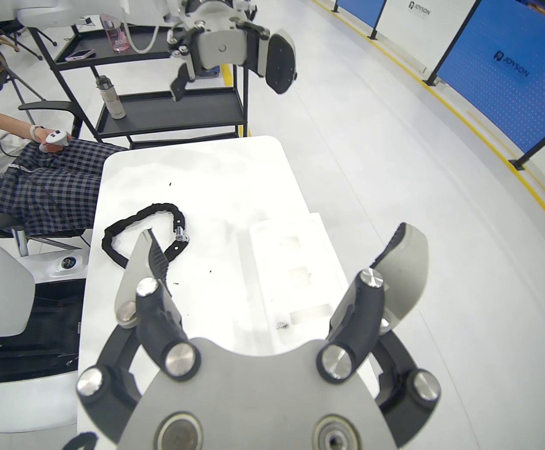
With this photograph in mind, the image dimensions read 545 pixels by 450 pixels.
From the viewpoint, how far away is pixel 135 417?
4.7 cm

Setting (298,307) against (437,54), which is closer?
(298,307)

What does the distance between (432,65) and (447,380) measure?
11.783 feet

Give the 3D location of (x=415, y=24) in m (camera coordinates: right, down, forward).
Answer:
(2.020, -2.803, 2.588)

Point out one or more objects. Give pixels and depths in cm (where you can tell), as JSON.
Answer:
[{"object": "key", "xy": [283, 324], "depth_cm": 43.7}, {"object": "tray", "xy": [264, 257], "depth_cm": 49.8}, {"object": "black shelf cart", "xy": [169, 105]}]

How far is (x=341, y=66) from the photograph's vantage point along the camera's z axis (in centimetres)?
257.3

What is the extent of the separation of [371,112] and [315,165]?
1082 millimetres

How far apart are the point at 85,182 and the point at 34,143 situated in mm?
258

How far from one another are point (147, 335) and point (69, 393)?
2.808ft

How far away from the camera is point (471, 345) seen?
3.439 ft

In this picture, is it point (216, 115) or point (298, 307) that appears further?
point (216, 115)

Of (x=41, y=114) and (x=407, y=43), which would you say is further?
(x=407, y=43)

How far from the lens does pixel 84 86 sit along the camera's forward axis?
74.33 inches

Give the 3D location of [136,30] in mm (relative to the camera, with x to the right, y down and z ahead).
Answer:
(-664, -946, 879)

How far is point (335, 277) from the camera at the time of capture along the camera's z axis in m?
0.501

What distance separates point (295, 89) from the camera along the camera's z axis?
214.5cm

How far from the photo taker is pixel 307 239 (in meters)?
0.542

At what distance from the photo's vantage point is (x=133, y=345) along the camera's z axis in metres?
0.078
